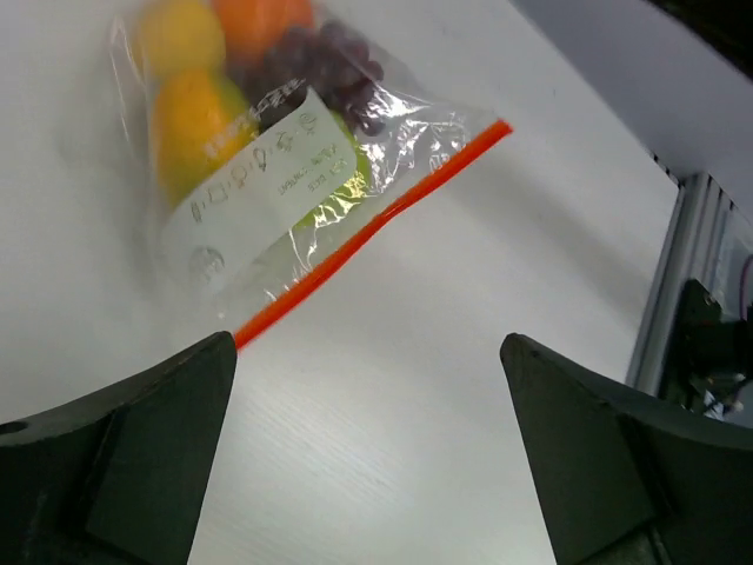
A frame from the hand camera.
Estimate the distance from the fingertips to the yellow fruit at (200, 124). Measure in centimeters.
19.7 cm

Figure out the distance from the fingertips to the orange fruit at (254, 24). Measure in centimeters.
28.7 cm

